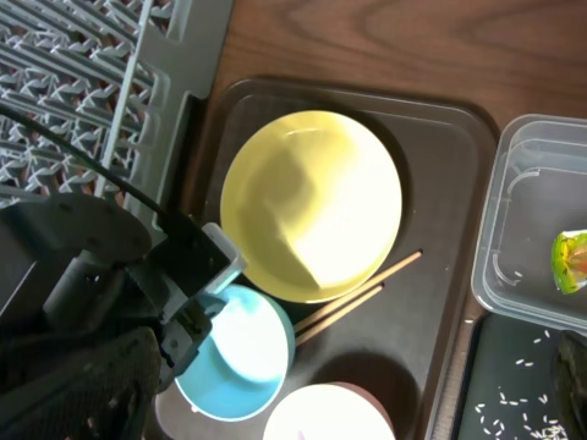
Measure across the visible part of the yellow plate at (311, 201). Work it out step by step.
Physical size ≈ 18.4 cm
Opposite edges: (272, 123), (353, 287)
Size in pixels = sqrt((353 - 272)^2 + (287 - 123)^2) = 183 px
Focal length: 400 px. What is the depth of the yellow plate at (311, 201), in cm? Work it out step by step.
Depth = focal length * physical size / size in pixels = 400 * 18.4 / 183 = 40.2 cm
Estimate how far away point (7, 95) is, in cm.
49.9
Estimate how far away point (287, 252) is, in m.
0.401
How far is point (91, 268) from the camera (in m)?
0.202
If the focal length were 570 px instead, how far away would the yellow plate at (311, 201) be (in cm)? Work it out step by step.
Depth = focal length * physical size / size in pixels = 570 * 18.4 / 183 = 57.3 cm
